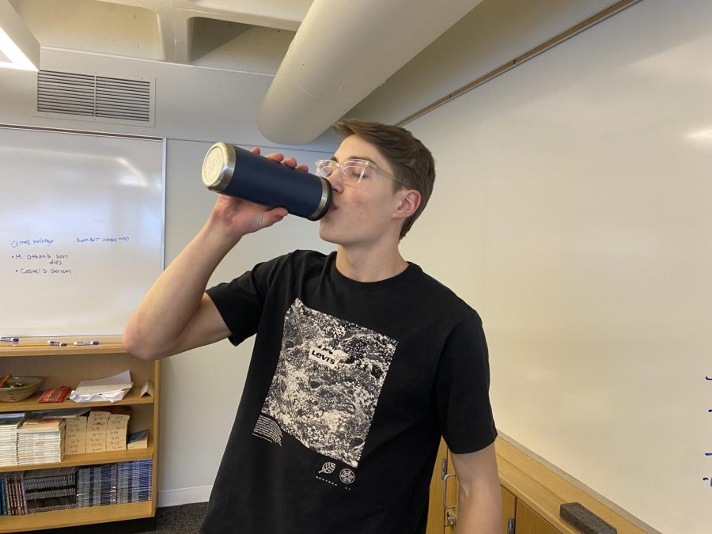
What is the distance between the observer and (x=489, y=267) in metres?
1.72

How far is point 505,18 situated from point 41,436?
2.92 m

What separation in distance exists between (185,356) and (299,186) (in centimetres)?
241

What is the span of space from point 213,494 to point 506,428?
3.47 ft

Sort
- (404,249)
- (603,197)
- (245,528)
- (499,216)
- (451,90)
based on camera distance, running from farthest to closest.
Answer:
(404,249), (451,90), (499,216), (603,197), (245,528)

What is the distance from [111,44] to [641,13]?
272 centimetres

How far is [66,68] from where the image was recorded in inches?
102

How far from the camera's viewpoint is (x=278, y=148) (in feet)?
10.2

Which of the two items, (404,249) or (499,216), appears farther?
(404,249)

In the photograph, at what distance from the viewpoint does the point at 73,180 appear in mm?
2701

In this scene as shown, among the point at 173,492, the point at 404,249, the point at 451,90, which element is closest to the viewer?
the point at 451,90

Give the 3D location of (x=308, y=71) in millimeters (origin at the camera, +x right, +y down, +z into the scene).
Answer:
(-174, -709, 1681)

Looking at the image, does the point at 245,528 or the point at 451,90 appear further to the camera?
the point at 451,90

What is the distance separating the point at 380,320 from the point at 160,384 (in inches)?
92.8

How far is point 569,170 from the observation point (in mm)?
1343

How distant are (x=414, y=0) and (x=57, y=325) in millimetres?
2632

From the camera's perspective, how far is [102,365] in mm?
2771

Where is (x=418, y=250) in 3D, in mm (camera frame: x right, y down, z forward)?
(313, -84, 2336)

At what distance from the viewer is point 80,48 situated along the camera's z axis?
265 cm

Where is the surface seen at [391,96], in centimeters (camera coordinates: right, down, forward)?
(20, -95, 259)

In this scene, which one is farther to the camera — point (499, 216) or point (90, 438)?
point (90, 438)

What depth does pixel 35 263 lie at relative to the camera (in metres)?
2.65

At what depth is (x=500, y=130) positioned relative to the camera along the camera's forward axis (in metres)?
1.67
